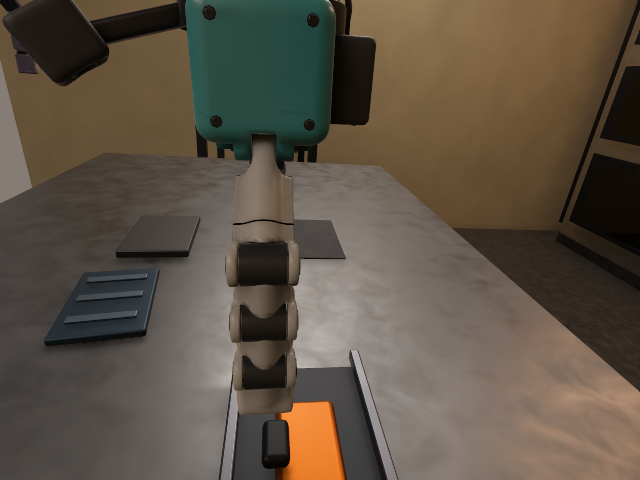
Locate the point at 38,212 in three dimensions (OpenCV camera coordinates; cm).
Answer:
(-55.4, -5.4, 72.9)

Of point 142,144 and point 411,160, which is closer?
point 142,144

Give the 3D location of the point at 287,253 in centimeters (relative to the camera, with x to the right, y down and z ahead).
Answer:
(-1.2, 0.5, 13.2)

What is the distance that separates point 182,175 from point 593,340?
6.476 ft

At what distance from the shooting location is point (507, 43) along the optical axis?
2509 millimetres

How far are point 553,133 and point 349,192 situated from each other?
2.564m

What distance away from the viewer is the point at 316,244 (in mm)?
678

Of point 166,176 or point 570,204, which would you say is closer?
point 166,176

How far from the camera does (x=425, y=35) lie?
2429 millimetres

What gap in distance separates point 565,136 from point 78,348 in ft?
11.056

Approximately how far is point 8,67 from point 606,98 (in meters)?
3.852

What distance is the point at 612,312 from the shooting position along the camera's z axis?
202.8 centimetres

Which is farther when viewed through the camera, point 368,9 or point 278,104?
point 368,9

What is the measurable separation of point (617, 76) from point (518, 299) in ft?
9.144

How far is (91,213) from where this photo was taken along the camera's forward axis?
744mm

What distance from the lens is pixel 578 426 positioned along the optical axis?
1.156 feet

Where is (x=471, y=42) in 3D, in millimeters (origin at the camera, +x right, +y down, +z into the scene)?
(1016, -1324, 2480)

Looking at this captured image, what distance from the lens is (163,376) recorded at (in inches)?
14.61

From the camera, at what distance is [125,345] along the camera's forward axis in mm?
407

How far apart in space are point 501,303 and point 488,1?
2599 millimetres

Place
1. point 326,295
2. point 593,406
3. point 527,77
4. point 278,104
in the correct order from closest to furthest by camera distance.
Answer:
point 278,104 → point 593,406 → point 326,295 → point 527,77

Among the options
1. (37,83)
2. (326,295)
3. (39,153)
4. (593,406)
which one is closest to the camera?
(593,406)

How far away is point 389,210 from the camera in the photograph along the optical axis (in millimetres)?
899
